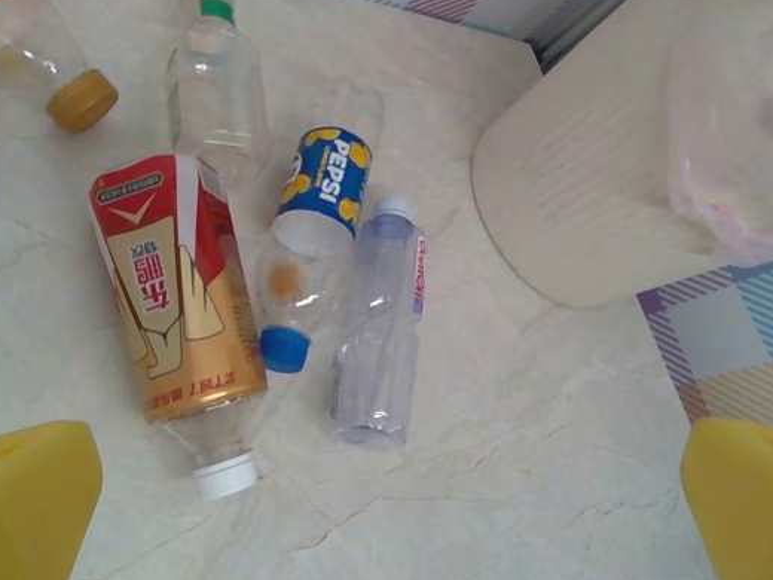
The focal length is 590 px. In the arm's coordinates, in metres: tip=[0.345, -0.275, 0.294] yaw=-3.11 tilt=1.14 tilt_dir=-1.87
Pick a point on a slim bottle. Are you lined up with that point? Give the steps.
Slim bottle: at (213, 72)
Spot straight below the gripper: (68, 557)
Gap right in the picture ≈ 0.002 m
Gap up in the picture ≈ 0.280 m
Picture right, in the arm's axes = (cos(yaw), sin(yaw)) = (cos(-3.11), sin(-3.11)) = (-1.000, -0.032)
Picture up, in the arm's axes = (-sin(yaw), cos(yaw)) = (0.032, -1.000)
Move = gap right × picture right + gap up × picture up = 0.002 × (-1.000, -0.032) + 0.280 × (0.032, -1.000) = (0.007, -0.280) m
New position = tip + move = (0.345, -0.275) + (0.007, -0.280) = (0.352, -0.555) m
Length of the move = √(0.007² + (-0.280)²) = 0.280 m
Lined up (within 0.02 m)? 0.280 ≥ 0.02, so no
